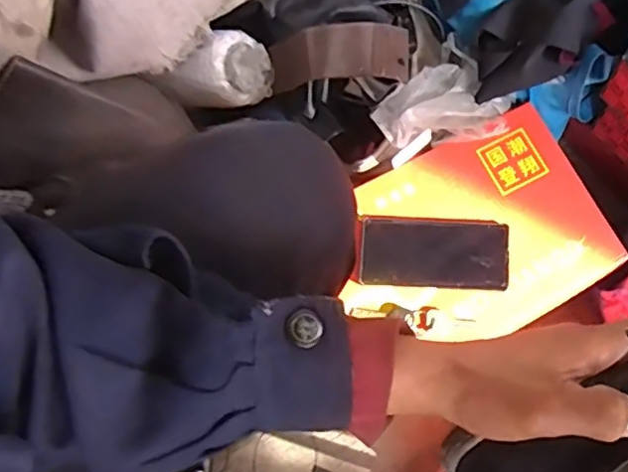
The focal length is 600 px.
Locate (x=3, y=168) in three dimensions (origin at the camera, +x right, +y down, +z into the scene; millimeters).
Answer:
(-258, -57, 585)

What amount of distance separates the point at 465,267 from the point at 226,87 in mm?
321

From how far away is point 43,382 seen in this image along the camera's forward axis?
0.966 ft

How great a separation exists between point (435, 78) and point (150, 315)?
18.08 inches

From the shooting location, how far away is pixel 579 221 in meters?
0.628

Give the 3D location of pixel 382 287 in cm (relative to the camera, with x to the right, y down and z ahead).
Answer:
(7.4, 5.5, 63.1)

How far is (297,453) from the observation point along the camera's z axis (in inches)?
28.06

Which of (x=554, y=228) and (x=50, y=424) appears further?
(x=554, y=228)

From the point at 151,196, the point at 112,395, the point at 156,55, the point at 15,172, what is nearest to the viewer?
the point at 112,395

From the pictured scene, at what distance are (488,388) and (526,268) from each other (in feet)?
1.191

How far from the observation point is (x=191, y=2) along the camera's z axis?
0.648m

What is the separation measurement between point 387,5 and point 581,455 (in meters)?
0.540

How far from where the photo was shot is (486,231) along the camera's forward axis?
62.5 centimetres

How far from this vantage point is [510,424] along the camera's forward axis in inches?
11.17

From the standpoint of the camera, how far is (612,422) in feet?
0.883

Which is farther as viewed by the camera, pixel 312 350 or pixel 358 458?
pixel 358 458

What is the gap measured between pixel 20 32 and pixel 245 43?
21.1cm

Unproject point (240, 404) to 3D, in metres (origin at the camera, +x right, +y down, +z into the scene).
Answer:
(-0.034, 0.084, 0.309)

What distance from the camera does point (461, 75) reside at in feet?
2.172

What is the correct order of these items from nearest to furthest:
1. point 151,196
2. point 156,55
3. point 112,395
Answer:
point 112,395 < point 151,196 < point 156,55

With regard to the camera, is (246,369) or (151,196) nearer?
(246,369)

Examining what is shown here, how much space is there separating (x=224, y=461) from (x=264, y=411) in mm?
443

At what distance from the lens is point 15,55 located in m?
0.557
